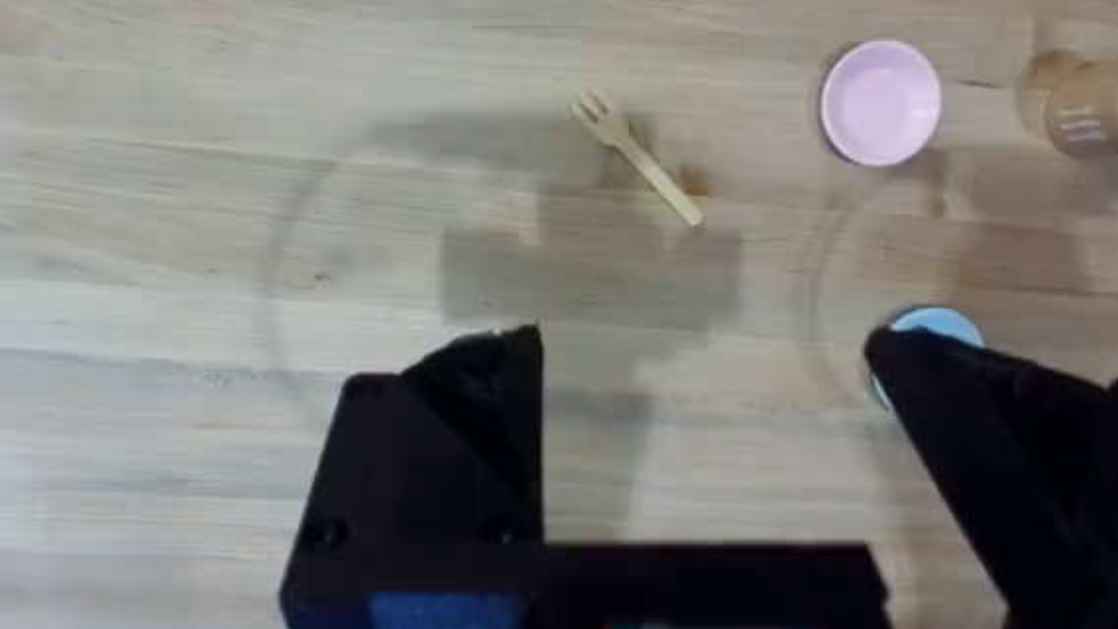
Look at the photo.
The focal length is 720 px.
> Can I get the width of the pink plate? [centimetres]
It measures about 8.2 cm.
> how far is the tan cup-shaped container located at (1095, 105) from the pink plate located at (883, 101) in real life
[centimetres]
My estimate is 12.2 cm.
